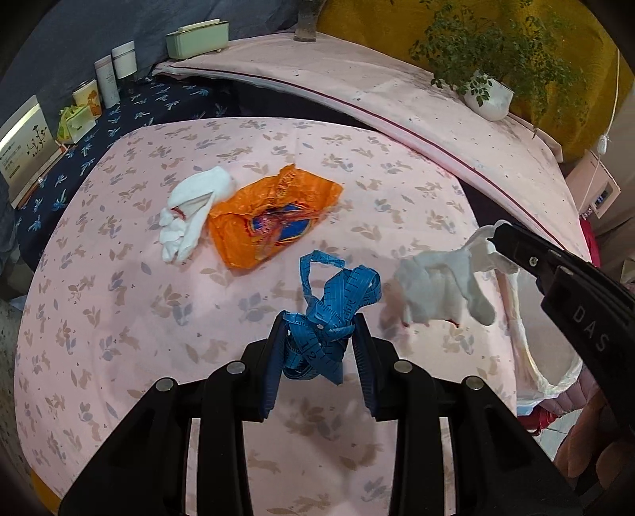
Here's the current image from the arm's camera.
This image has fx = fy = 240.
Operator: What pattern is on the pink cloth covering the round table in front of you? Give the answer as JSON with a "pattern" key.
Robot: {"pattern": "scattered leaf sprigs"}
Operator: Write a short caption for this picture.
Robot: Gripper working at a cloth-covered table
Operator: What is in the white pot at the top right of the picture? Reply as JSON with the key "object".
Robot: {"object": "leafy green plant"}
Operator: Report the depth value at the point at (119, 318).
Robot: roughly 181 mm
